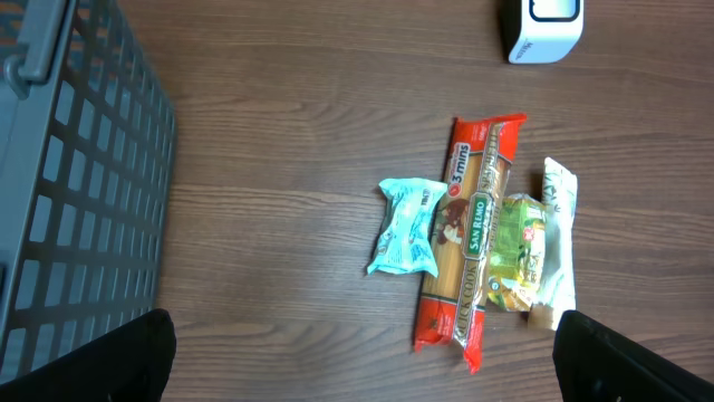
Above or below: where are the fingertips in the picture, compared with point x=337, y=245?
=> The fingertips appear below point x=337, y=245 in the picture.
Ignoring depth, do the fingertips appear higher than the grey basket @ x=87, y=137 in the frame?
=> No.
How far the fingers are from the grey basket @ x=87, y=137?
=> The gap is 24.1 cm.
